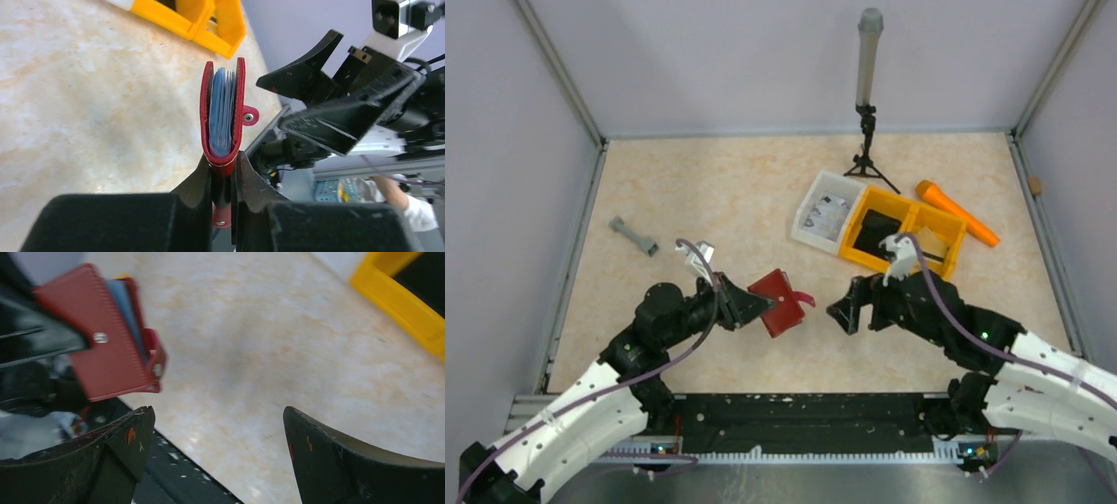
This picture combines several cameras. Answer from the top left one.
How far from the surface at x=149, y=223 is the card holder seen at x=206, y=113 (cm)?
About 7.6cm.
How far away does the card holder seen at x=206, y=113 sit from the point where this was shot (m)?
About 0.111m.
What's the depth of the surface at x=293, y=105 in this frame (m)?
About 0.828m.
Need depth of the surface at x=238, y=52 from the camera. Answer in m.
About 0.609m.
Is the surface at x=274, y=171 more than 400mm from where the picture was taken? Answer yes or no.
Yes.
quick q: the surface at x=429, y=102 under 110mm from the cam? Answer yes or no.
No.
